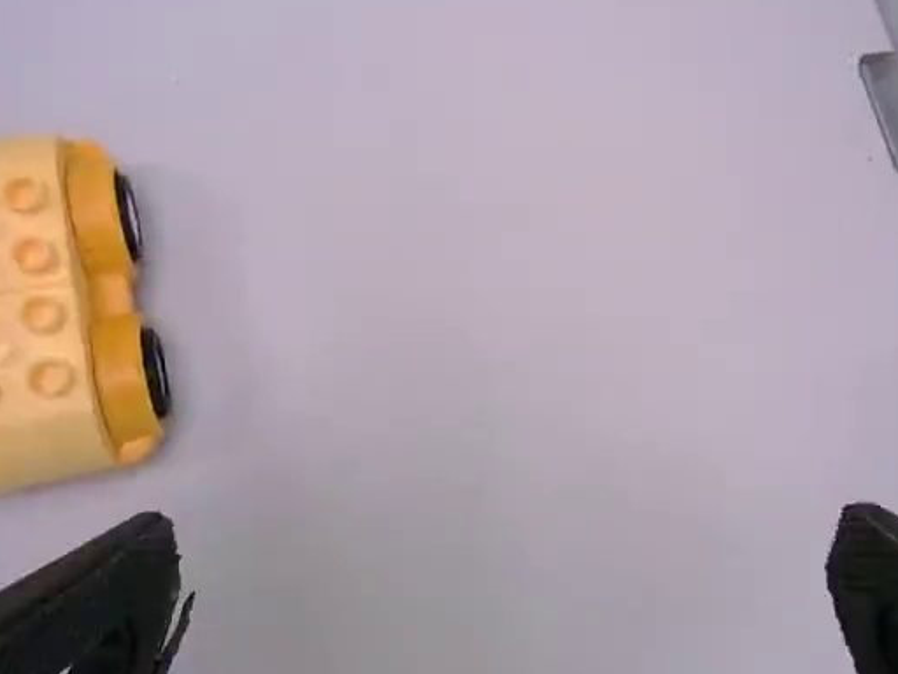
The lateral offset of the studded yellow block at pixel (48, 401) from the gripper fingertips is one hundred twelve millimetres left.
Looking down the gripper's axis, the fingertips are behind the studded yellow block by sixty-eight millimetres.
